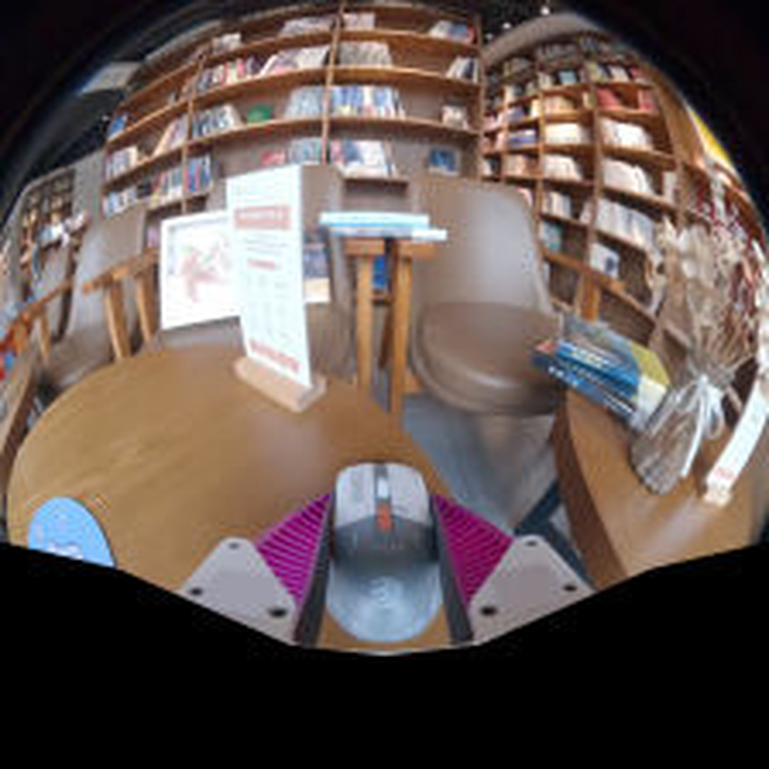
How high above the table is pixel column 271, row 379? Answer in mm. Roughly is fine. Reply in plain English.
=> Measured up from the table, pixel column 271, row 379 is at 16 millimeters.
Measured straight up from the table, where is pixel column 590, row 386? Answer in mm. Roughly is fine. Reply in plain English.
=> Relative to the table, the height of pixel column 590, row 386 is 19 millimeters.
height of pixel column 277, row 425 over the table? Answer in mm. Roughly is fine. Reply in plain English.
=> Measured up from the table, pixel column 277, row 425 is at 0 millimeters.
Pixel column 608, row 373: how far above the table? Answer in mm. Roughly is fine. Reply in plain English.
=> Pixel column 608, row 373 is 33 millimeters above the table.
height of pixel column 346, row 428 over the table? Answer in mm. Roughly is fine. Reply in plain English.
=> Relative to the table, the height of pixel column 346, row 428 is 0 millimeters.
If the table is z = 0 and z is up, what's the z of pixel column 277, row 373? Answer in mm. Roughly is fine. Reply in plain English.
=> Relative to the table, the height of pixel column 277, row 373 is 19 millimeters.
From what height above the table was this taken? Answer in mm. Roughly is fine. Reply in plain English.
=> The lens's height over the table is 190 millimeters.
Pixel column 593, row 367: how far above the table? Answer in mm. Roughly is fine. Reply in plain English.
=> Pixel column 593, row 367 is 33 millimeters above the table.
